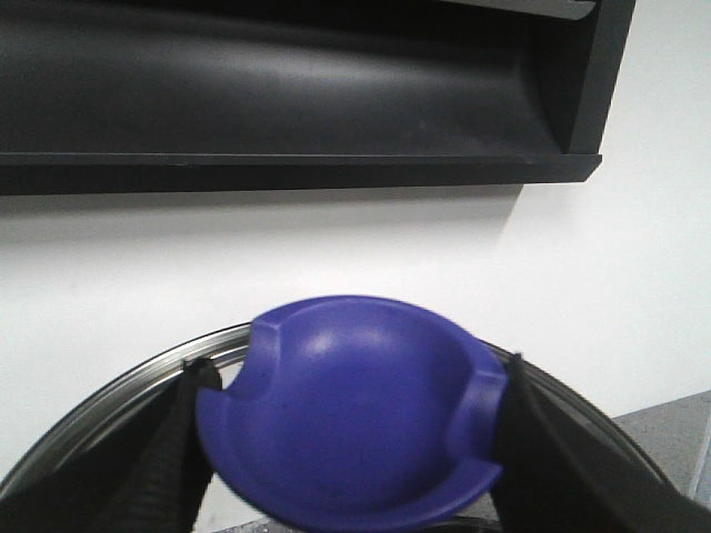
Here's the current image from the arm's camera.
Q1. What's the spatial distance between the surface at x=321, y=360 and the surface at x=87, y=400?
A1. They're about 8.8 centimeters apart.

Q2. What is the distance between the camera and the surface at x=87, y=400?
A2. It's roughly 16.2 centimeters from the lens.

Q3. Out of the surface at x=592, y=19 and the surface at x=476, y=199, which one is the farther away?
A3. That's the surface at x=476, y=199.

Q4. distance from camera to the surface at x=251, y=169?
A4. The camera is 32.0 centimeters from the surface at x=251, y=169.

